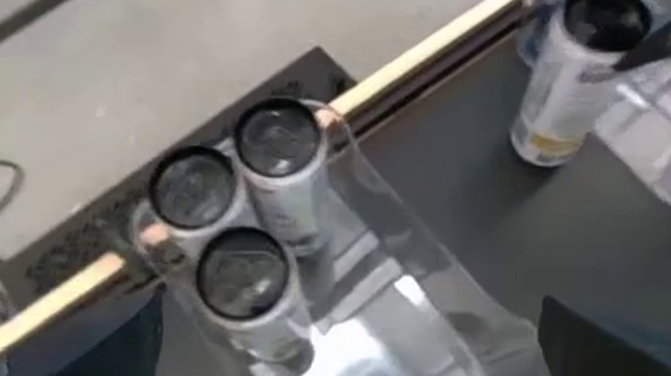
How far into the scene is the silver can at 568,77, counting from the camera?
About 37.3 cm.
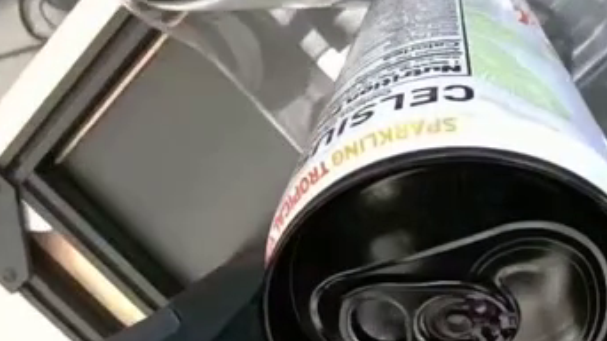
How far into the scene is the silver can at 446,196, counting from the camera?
About 7.4 cm.
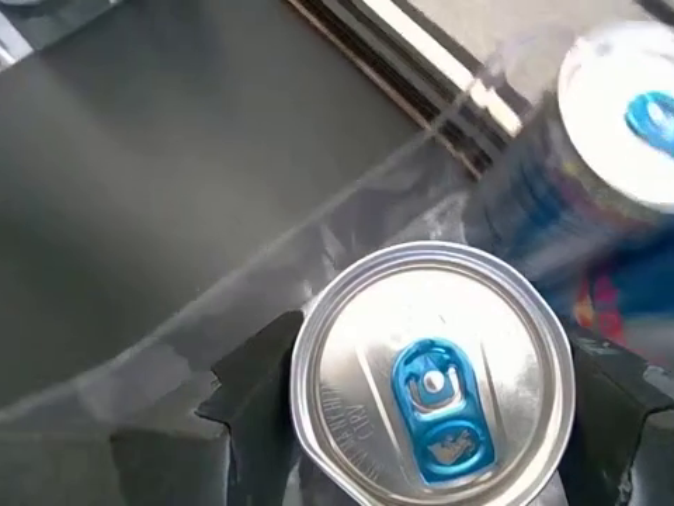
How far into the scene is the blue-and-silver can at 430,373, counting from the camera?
About 8.4 cm.
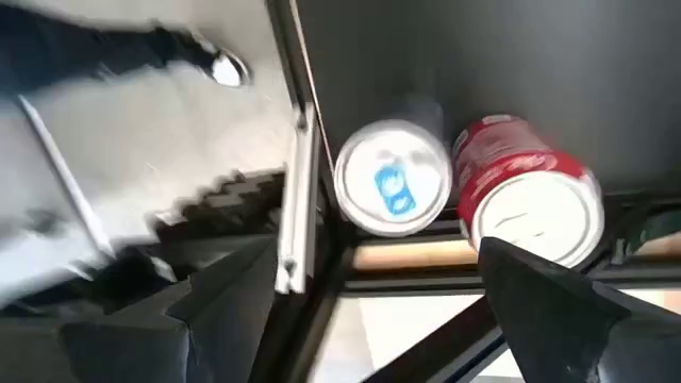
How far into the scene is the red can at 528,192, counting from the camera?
About 15.8 cm.
